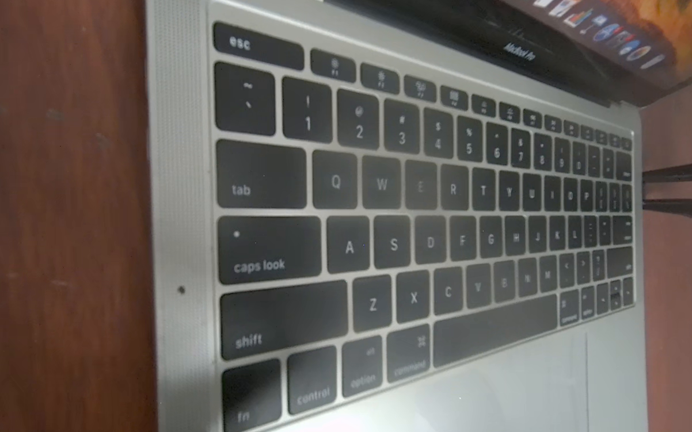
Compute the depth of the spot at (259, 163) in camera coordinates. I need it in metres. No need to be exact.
0.11
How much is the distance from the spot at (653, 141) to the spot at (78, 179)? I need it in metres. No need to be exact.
0.37
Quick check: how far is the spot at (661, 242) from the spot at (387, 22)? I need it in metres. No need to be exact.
0.30
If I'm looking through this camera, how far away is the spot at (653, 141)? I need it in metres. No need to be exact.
0.31
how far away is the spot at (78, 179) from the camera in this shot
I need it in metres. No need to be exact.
0.09
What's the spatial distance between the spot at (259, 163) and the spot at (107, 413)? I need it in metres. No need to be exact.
0.07
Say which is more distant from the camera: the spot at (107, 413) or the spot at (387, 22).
spot at (387, 22)
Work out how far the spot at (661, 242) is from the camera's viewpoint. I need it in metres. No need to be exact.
0.31
